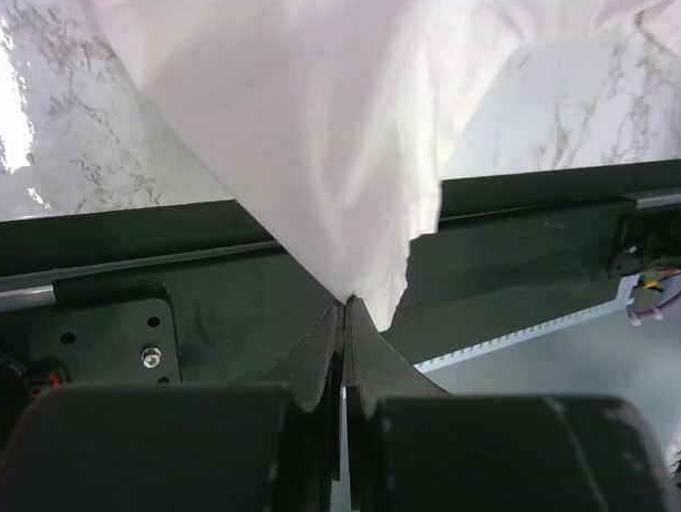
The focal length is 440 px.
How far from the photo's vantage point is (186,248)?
0.795ft

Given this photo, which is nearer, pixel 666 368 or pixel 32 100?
pixel 32 100

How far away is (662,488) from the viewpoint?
2.9 centimetres

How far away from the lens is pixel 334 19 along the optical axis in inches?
8.69

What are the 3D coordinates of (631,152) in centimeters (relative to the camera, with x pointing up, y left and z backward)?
(9.5, -26.7, -38.9)

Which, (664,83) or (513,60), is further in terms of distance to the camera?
(664,83)

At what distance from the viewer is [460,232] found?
32.5 cm

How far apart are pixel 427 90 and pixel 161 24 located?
0.149m

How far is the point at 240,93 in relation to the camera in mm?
217

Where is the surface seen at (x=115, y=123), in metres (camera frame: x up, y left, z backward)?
(0.062, 0.105, -0.203)

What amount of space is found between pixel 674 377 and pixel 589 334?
0.986ft

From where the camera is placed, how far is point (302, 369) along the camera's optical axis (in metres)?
0.086

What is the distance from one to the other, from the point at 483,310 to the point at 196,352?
0.234 meters

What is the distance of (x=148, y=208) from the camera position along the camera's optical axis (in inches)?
8.82

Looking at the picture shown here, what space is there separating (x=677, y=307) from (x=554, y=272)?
0.293 meters

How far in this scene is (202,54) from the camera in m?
0.205

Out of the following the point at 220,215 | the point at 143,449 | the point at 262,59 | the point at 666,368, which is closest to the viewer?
the point at 143,449

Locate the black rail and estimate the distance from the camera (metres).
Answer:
(121, 266), 0.230 metres
